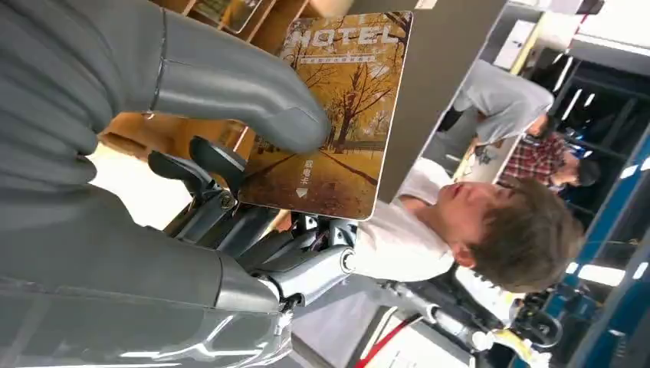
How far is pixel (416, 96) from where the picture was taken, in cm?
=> Around 39.6 cm
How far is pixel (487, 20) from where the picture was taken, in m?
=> Around 0.373 m
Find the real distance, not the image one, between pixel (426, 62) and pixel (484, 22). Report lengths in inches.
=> Around 2.9 in
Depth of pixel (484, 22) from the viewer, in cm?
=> Around 37.3 cm
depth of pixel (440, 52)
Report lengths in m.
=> Around 0.394 m
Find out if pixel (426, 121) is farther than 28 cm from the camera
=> Yes
